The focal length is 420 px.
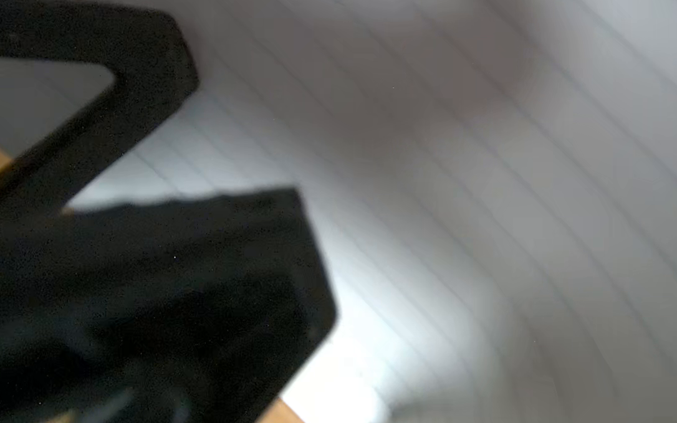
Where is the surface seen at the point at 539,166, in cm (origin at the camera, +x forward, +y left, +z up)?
(7.5, -3.8, 0.8)

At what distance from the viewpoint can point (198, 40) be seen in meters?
0.104

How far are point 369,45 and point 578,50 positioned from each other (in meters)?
0.038

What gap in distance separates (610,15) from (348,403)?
0.322 feet

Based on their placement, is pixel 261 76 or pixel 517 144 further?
pixel 261 76

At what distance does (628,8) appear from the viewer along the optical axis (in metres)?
0.063

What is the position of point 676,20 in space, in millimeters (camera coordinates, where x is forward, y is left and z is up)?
(61, -52, 27)

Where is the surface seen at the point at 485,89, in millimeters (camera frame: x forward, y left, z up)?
(77, -28, 21)

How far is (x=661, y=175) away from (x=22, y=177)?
120 millimetres

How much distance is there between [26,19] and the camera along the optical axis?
0.255 feet

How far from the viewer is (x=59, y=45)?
0.266ft

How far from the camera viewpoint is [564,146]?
72 millimetres

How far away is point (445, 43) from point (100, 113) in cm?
7.0

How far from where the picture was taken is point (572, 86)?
0.228 ft

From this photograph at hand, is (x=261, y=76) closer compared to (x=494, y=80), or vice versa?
(x=494, y=80)

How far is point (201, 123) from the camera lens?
110 millimetres

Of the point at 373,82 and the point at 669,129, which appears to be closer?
the point at 669,129

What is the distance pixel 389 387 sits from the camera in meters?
0.102

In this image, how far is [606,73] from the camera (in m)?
0.066

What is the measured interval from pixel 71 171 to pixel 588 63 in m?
0.101

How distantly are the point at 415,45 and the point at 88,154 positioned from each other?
7.0cm
